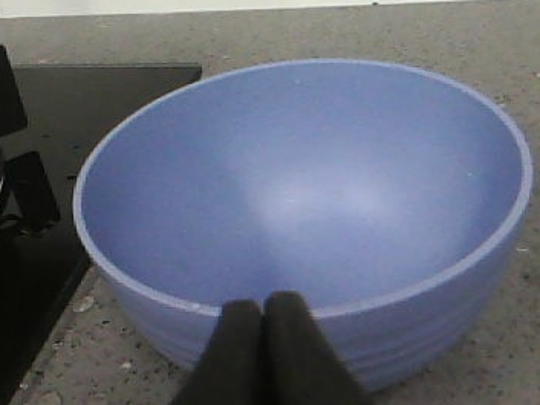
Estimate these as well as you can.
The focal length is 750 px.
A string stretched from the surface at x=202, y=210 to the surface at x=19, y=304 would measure 8.4 cm.
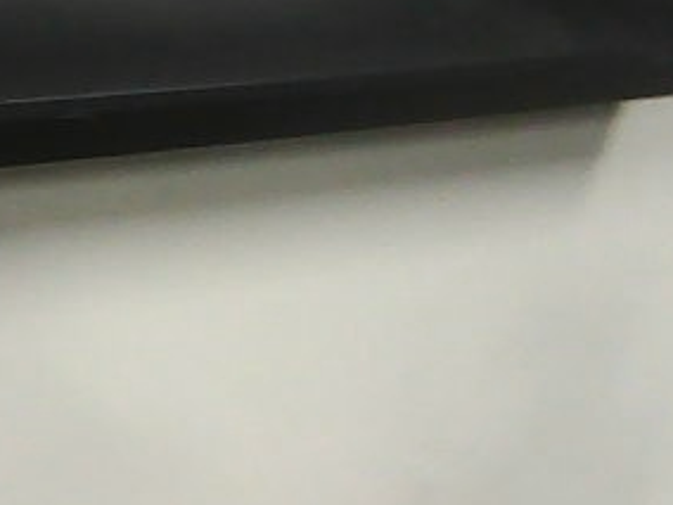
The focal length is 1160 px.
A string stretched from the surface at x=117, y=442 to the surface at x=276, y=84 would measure 17.5 cm.
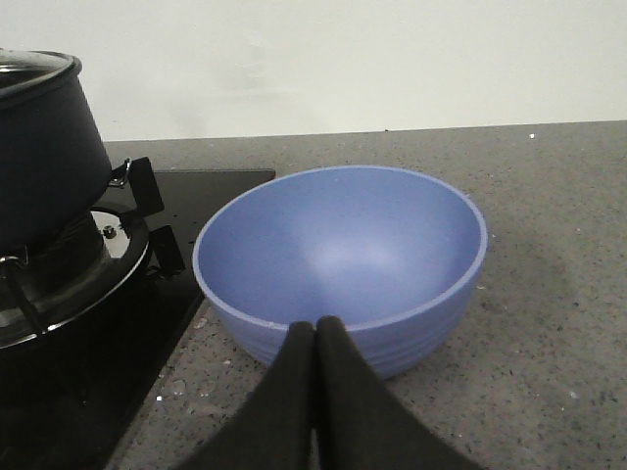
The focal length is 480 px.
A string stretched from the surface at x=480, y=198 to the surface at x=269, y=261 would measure 19.4 cm.
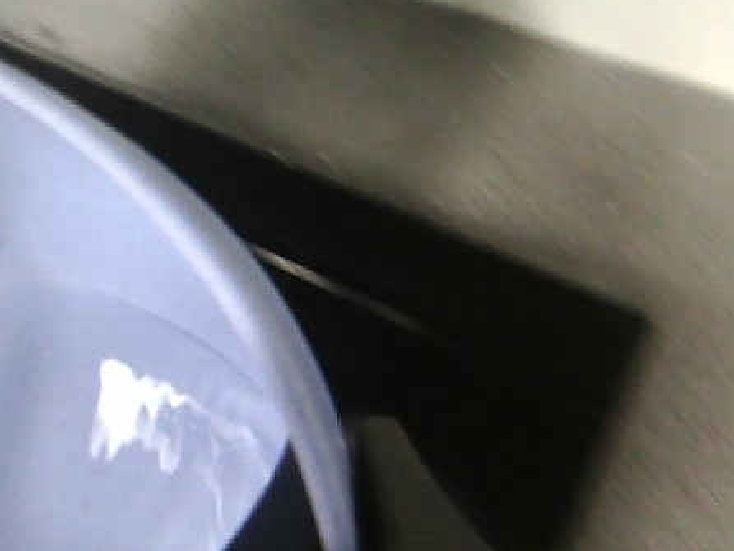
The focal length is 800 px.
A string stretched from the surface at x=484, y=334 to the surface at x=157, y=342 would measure 20.7 cm.
